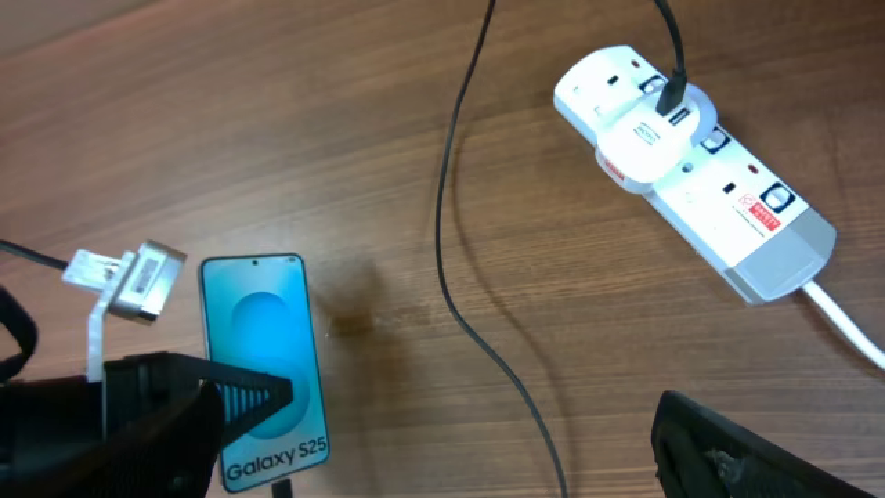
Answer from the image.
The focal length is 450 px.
- how far do the fingers have to go forward to get to the phone
(Unit: millimeters) Tell me briefly.
- Around 174 millimetres to go.
- what sideways move puts the gripper in line with the phone? (Unit: millimeters) Tell me briefly.
- Maybe 117 millimetres to the left.
